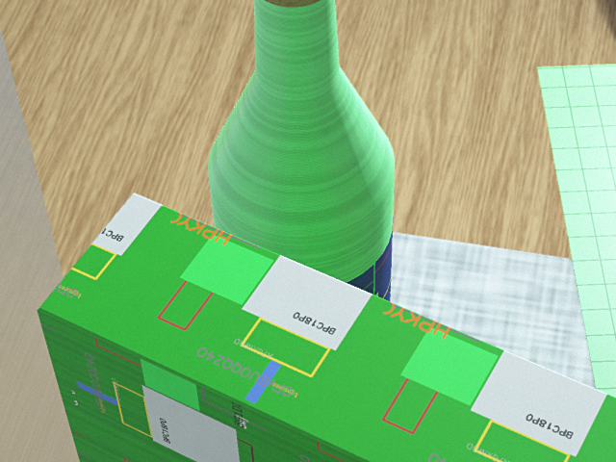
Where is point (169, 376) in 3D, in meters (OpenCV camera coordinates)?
(-0.039, 0.041, 0.414)

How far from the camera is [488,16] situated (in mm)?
2175

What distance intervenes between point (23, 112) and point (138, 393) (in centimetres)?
169.2

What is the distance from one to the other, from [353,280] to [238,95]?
59.06 inches

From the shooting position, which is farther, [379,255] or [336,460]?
[379,255]

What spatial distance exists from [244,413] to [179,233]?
0.065 metres

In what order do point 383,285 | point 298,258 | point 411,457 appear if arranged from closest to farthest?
point 411,457 < point 298,258 < point 383,285

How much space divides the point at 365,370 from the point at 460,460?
38 millimetres

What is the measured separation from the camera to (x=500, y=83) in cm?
208.7

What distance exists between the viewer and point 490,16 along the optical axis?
2.175 m

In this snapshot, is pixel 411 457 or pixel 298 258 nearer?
pixel 411 457

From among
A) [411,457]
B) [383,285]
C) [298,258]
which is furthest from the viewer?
[383,285]

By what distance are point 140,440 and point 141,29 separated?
1.769m

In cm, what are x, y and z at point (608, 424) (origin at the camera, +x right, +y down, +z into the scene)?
(8.2, 5.3, 39.7)

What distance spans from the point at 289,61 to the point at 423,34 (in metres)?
1.650

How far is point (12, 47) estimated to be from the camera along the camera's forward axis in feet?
7.079

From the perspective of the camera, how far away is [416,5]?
219.5cm

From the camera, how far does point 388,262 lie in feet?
2.049

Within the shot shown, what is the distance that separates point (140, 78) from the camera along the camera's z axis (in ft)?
6.924

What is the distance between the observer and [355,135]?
0.564 m

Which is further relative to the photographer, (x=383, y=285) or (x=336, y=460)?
(x=383, y=285)

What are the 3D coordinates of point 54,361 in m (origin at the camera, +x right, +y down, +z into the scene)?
(-0.077, 0.040, 0.446)

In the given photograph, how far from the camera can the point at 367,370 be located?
0.410 meters
